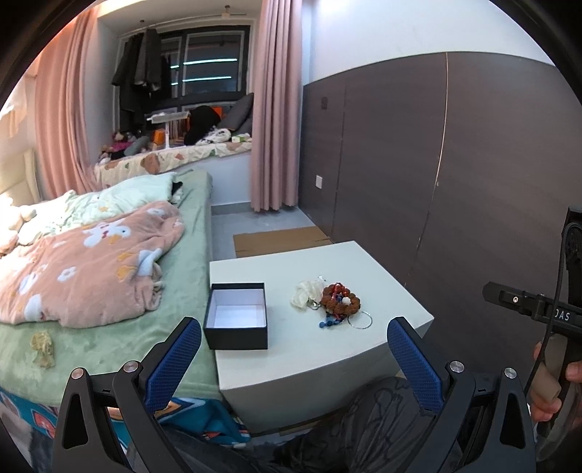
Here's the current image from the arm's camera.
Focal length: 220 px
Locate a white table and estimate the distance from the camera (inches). <338, 349>, 14.1 inches
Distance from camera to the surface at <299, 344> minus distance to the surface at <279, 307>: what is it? -3.1 inches.
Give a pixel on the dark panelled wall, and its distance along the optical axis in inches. <455, 175>, 23.4 inches
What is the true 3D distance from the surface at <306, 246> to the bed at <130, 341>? 50.8 inches.
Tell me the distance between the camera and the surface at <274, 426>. 18.5 inches.
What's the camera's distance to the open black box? 16.5 inches.
